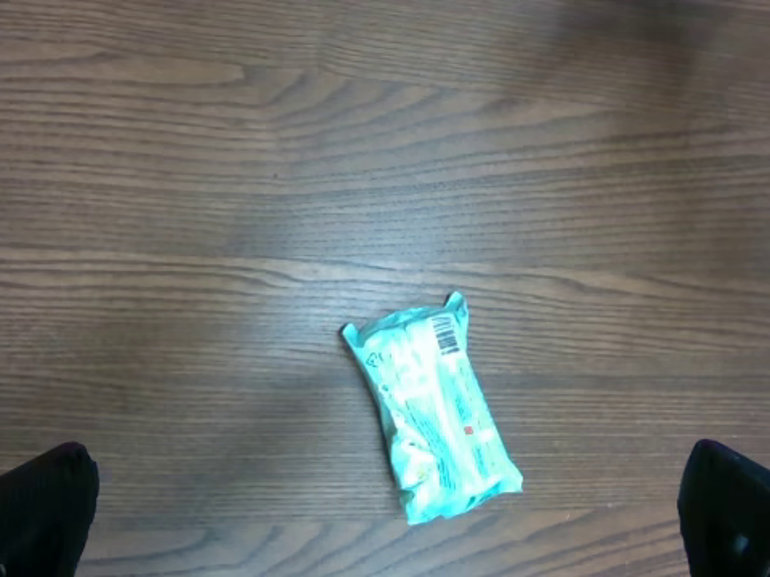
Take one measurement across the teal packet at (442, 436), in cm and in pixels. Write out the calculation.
True span ≈ 12.4 cm
Edge pixels: (402, 312), (466, 510)
Span in the image = √((466 − 402)² + (510 − 312)²) = 208 px
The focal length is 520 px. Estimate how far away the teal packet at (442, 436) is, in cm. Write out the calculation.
Depth = focal length × true span / span in the image = 520 × 12.4 / 208 = 31.0 cm
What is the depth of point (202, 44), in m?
0.325
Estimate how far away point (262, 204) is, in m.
0.326
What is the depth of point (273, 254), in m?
0.325
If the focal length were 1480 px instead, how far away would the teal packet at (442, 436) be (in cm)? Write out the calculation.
Depth = focal length × true span / span in the image = 1480 × 12.4 / 208 = 88.2 cm
